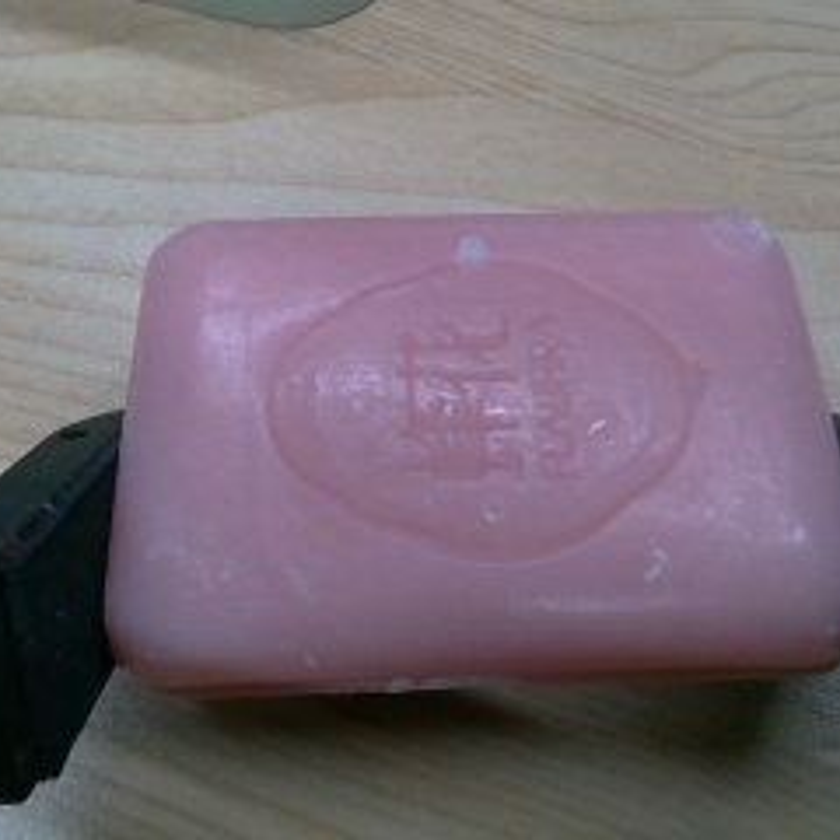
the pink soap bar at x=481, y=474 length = 7 centimetres.
